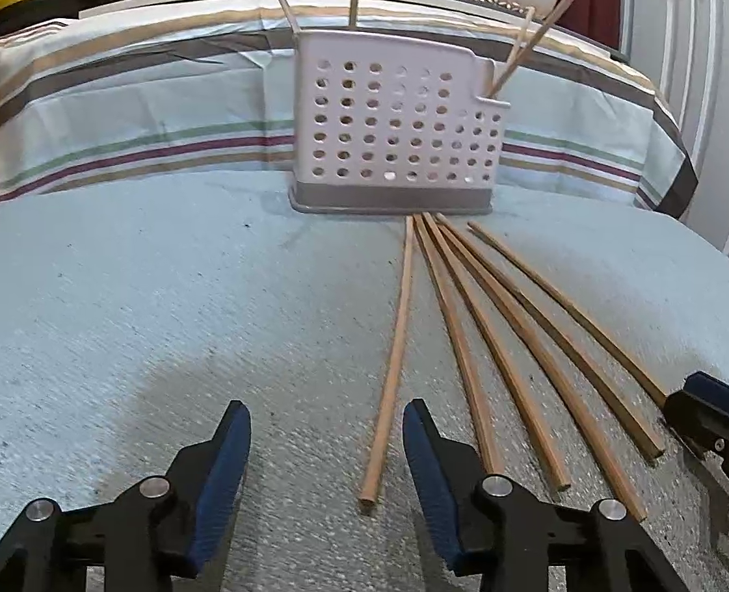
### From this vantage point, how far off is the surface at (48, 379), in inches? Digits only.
5.3

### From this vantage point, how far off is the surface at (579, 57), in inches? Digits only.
18.0

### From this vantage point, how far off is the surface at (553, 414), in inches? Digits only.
6.0

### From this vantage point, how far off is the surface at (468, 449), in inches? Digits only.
3.6

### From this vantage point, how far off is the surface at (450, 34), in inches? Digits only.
16.9

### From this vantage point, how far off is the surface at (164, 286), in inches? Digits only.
8.1

